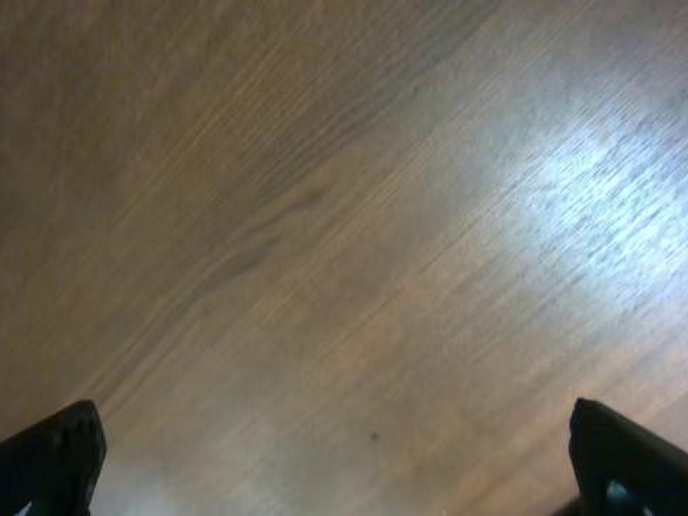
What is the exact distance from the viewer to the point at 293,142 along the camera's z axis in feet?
0.788

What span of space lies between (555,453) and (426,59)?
11.42 inches

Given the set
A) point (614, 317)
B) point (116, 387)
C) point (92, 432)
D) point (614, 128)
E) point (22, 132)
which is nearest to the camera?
point (92, 432)

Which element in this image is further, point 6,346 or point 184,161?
point 6,346

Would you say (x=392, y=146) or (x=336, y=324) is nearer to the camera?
(x=392, y=146)

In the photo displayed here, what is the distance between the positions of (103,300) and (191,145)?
0.105 m

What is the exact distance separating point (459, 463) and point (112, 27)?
344 mm

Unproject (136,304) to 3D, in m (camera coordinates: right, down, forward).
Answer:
(-0.120, 0.027, 0.265)

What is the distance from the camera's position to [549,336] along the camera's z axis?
0.998ft

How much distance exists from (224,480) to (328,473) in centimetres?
7.3

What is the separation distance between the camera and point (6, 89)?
0.706 feet

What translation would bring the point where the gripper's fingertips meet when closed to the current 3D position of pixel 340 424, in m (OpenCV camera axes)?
(0.001, 0.078, 0.218)

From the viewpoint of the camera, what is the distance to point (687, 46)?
9.61 inches

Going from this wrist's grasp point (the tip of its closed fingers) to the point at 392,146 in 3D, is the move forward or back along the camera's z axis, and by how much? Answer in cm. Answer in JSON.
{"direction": "forward", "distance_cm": 15.2}

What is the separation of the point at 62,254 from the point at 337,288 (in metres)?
0.154

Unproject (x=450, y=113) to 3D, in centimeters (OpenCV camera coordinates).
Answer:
(5.5, -7.5, 24.4)

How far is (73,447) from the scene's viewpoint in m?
0.085

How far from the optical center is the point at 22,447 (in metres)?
0.073

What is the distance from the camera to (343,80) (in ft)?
0.760

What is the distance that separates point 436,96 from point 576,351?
19.3cm

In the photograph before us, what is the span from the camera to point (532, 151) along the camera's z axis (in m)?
0.256

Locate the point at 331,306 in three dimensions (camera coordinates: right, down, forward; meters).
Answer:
(-0.007, 0.029, 0.278)

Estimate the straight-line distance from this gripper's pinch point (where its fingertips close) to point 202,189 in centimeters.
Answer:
18.0

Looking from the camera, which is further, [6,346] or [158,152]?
[6,346]

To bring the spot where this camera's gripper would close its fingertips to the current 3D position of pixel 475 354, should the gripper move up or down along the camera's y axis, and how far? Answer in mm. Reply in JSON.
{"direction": "down", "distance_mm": 28}

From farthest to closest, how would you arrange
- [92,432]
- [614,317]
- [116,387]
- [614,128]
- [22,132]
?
[614,317] → [116,387] → [614,128] → [22,132] → [92,432]

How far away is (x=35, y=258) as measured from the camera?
0.248 m
